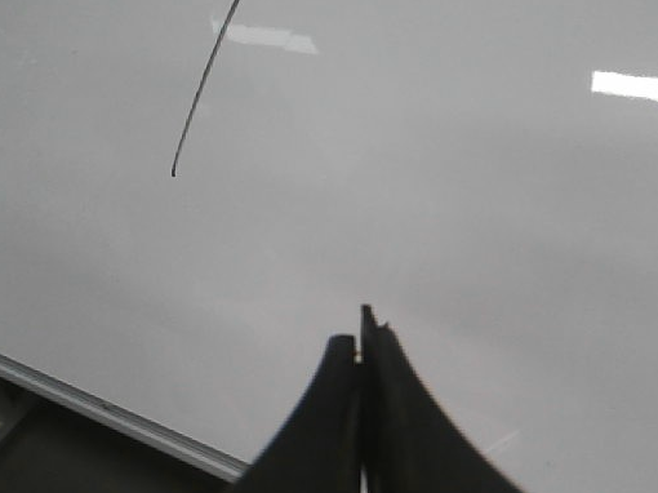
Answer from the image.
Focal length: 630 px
I want to know how far the spot at [252, 208] is from the camera.
(1) 41.5 centimeters (2) 70.8 centimeters (3) 205.7 centimeters (4) 120.7 centimeters
Answer: (1) 41.5 centimeters
Is the spot at [118, 285] more in the foreground than the spot at [561, 35]?
(1) Yes (2) No
Answer: (2) No
is the spot at [468, 448] more distant from the lens than the spot at [408, 201]
(1) Yes (2) No
Answer: (2) No
